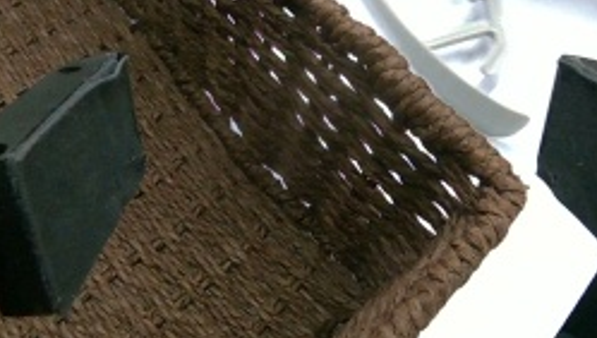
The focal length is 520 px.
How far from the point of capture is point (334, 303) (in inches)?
8.89

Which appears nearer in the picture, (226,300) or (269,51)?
(269,51)

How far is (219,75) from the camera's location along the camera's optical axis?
8.92 inches

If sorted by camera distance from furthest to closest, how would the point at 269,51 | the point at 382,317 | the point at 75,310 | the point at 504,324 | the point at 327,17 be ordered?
the point at 504,324 → the point at 75,310 → the point at 269,51 → the point at 327,17 → the point at 382,317

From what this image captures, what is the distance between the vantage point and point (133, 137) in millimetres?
99

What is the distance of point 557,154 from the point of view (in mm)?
98

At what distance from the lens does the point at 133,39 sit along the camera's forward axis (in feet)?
0.900

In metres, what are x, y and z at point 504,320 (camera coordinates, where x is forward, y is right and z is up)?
(0.237, 0.093, -0.068)

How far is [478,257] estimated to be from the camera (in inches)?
4.58

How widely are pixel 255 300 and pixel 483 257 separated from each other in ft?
0.410

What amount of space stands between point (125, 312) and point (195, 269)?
0.031m

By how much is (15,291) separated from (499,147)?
25.5 cm

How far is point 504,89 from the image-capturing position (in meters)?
0.300

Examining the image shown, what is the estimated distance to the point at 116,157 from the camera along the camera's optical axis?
3.69 inches

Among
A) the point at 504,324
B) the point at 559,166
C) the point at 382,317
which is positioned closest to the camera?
the point at 559,166

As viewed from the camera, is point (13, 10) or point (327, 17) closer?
point (327, 17)

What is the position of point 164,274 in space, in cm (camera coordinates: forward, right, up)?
(22.1, -5.6, -4.3)

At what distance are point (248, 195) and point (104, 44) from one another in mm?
113

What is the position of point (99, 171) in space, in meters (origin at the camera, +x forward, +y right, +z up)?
(0.088, -0.033, 0.000)

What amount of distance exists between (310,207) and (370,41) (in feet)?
0.348

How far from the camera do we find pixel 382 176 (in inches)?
6.64

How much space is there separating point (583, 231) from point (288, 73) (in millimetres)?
185

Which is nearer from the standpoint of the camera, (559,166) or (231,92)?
(559,166)
